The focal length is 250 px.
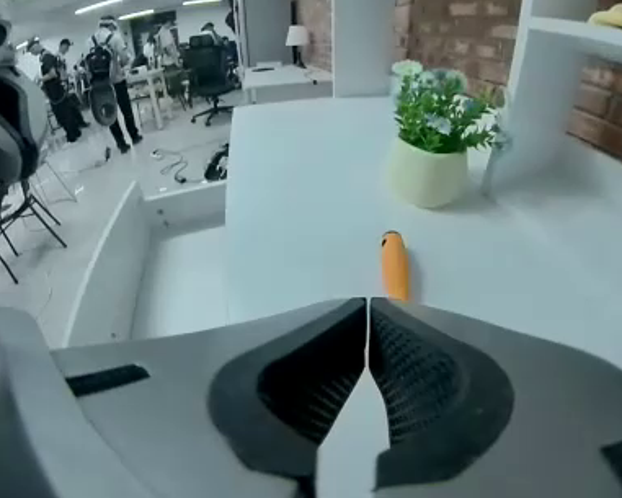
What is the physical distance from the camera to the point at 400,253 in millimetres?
229

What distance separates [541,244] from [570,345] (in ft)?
0.44

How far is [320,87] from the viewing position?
1.21m

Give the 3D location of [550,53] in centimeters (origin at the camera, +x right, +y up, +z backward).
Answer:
(30.5, 24.0, -15.3)

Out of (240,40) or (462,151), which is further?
(240,40)

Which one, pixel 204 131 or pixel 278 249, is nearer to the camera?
pixel 278 249

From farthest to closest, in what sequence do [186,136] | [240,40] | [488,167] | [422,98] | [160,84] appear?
[160,84] > [186,136] > [240,40] > [488,167] > [422,98]

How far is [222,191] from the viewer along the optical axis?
1.662 ft

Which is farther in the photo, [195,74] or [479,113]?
[195,74]

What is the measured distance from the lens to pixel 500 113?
200mm

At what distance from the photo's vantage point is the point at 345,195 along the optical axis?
13.68 inches

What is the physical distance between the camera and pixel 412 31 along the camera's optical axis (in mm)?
615

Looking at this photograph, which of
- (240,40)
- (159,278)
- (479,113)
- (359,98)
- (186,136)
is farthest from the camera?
(186,136)

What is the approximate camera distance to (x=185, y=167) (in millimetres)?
2139

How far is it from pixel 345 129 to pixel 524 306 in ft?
1.68

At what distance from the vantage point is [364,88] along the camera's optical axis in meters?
0.78

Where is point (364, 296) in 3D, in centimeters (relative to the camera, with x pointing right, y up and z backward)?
(4.9, -4.6, -23.3)

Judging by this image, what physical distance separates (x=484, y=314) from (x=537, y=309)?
2.30 inches

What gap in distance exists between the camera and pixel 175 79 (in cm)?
332.7

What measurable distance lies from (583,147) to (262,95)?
1433 millimetres

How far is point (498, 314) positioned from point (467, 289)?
3.8 cm

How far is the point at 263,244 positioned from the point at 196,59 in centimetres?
378.4

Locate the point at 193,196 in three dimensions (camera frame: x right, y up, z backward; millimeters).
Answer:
(-245, 97, -500)
